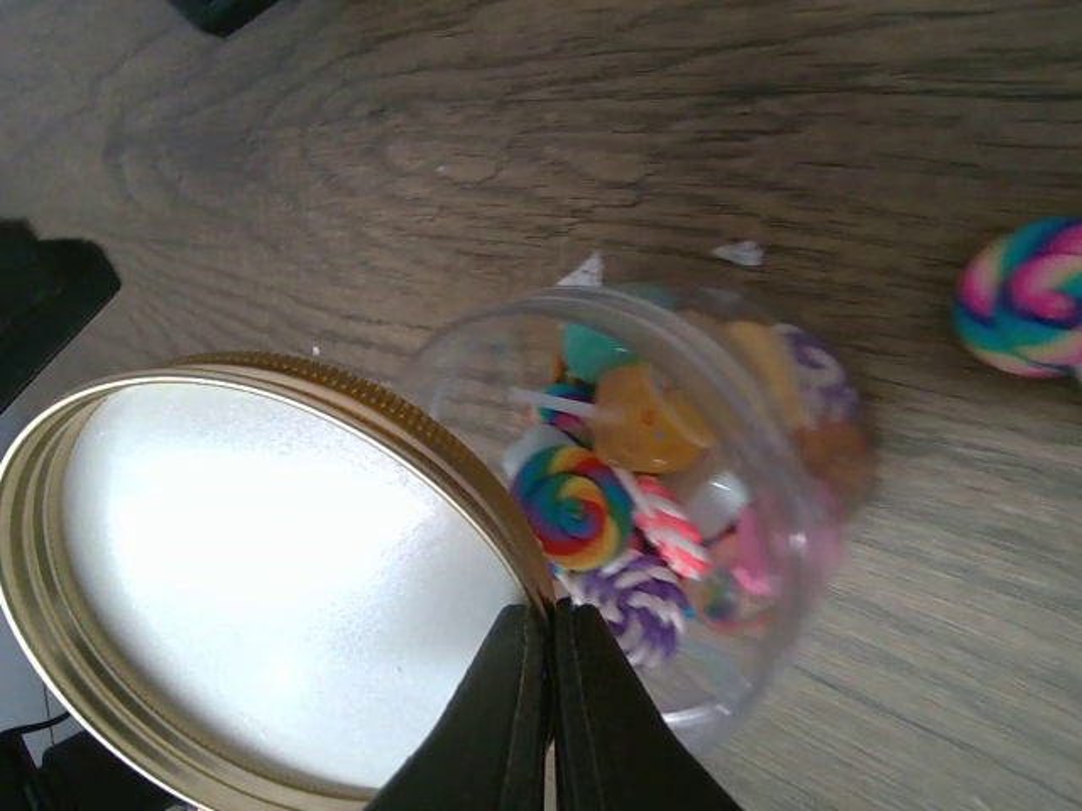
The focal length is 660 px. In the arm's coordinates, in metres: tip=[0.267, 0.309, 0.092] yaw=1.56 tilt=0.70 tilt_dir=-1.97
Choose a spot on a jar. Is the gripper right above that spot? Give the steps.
Jar: pixel (694, 435)
Spot straight below the gripper: (664, 563)
Error right in the picture ≈ 0.005 m
Error up in the picture ≈ 0.025 m
Picture right, in the arm's axes = (cos(yaw), sin(yaw)) = (cos(1.56), sin(1.56)) = (0.011, 1.000)
Picture up, in the arm's axes = (-sin(yaw), cos(yaw)) = (-1.000, 0.011)
Move = error right × picture right + error up × picture up = 0.005 × (0.011, 1.000) + 0.025 × (-1.000, 0.011) = (-0.025, 0.005) m
Goal = tip + move = (0.267, 0.309) + (-0.025, 0.005) = (0.242, 0.314) m
Length of the move = √((-0.025)² + 0.005²) = 0.025 m
Lined up (within 0.02 m)? 0.025 ≥ 0.02, so no
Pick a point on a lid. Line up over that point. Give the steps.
Lid: pixel (261, 566)
Spot straight below the gripper: (664, 563)
Error right in the picture ≈ -0.044 m
Error up in the picture ≈ 0.007 m
Picture right, in the arm's axes = (cos(yaw), sin(yaw)) = (cos(1.56), sin(1.56)) = (0.011, 1.000)
Picture up, in the arm's axes = (-sin(yaw), cos(yaw)) = (-1.000, 0.011)
Move = error right × picture right + error up × picture up = -0.044 × (0.011, 1.000) + 0.007 × (-1.000, 0.011) = (-0.007, -0.044) m
Goal = tip + move = (0.267, 0.309) + (-0.007, -0.044) = (0.260, 0.265) m
Length of the move = √((-0.007)² + (-0.044)²) = 0.045 m
Lined up before the move (within 0.02 m)? 0.045 ≥ 0.02, so no
